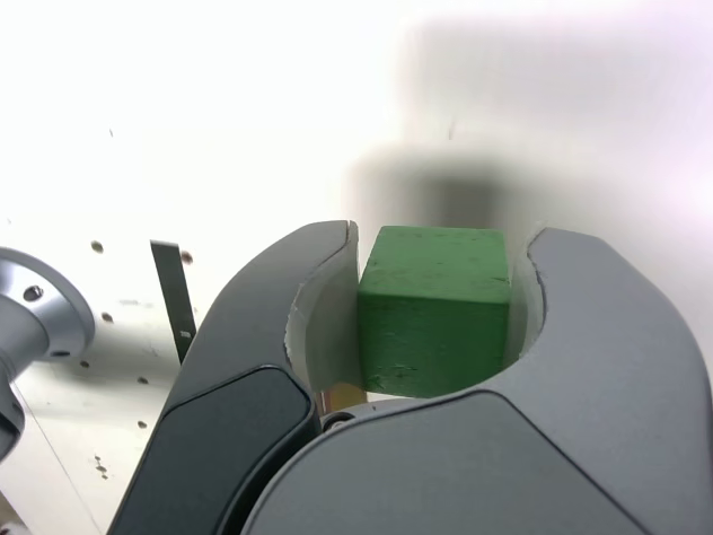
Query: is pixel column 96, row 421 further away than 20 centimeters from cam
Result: Yes
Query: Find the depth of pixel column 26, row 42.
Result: 22.7 centimeters
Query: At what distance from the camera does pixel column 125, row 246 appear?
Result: 29.5 centimeters
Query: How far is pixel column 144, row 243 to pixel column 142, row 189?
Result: 4.1 centimeters
